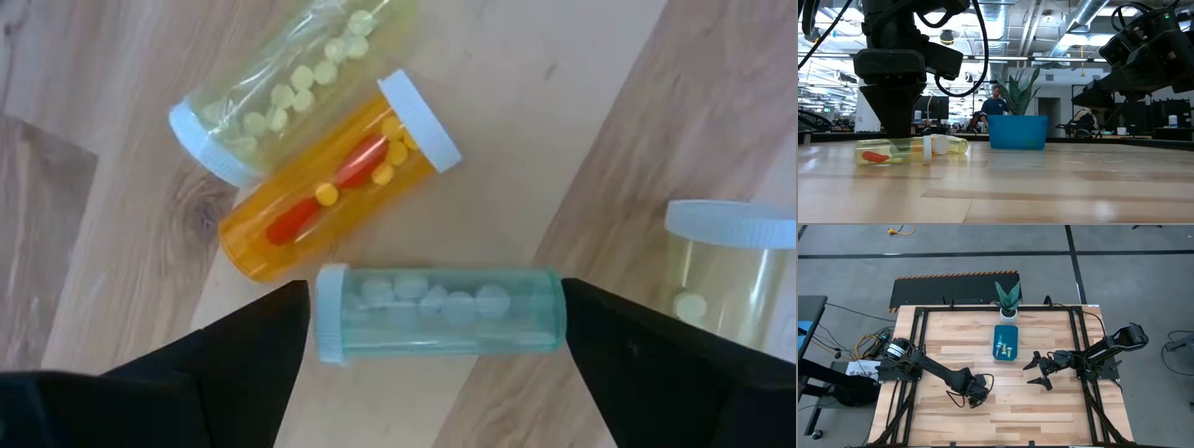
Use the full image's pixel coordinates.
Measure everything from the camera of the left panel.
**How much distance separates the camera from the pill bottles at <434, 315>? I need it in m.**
0.103 meters.

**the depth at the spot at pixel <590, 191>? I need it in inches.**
4.5 inches.

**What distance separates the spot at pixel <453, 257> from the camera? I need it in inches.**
4.7 inches.

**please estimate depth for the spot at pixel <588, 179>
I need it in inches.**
4.5 inches.

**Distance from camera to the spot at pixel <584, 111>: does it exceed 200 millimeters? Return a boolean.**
False

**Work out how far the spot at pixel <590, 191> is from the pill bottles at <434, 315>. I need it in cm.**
5.7 centimeters.

